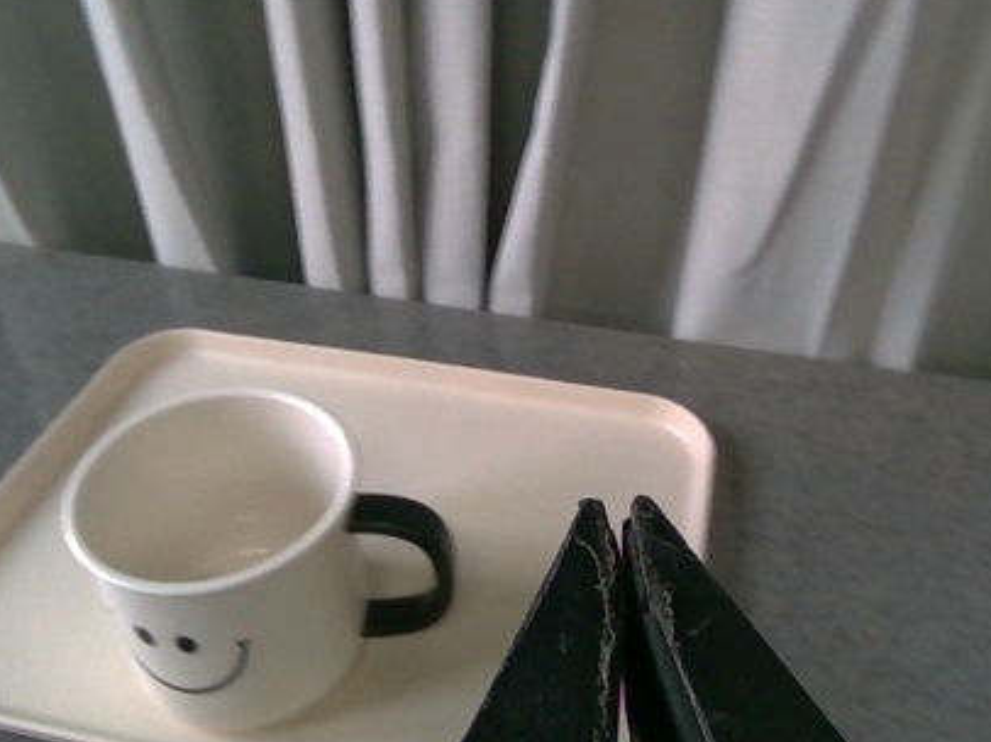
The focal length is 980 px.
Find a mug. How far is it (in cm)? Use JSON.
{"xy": [211, 506], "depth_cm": 36.7}
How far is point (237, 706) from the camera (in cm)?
32.9
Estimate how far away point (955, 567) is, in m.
0.405
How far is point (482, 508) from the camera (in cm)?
43.3
